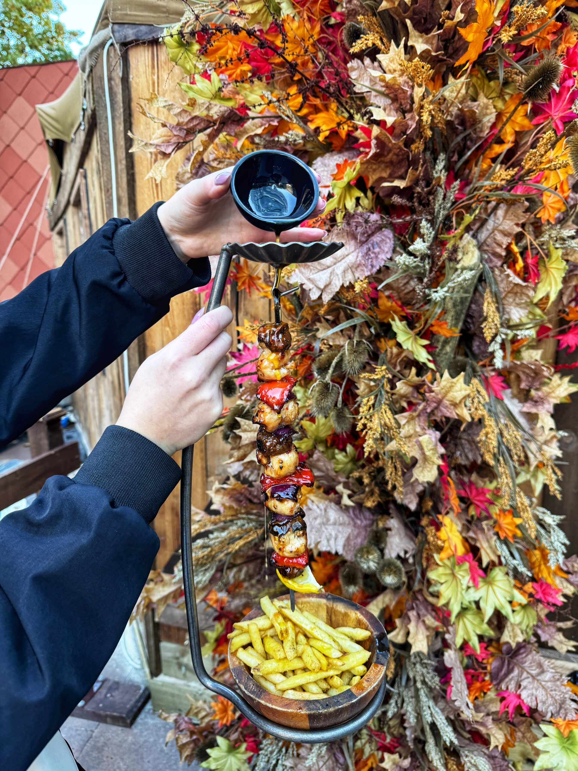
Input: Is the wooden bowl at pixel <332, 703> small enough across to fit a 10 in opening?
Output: Yes
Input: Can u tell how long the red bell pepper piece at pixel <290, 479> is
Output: 1.9 in
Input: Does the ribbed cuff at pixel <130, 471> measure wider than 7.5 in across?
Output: No
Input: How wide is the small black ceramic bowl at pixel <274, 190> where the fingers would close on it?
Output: 3.3 in
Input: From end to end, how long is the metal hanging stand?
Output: 17.1 in
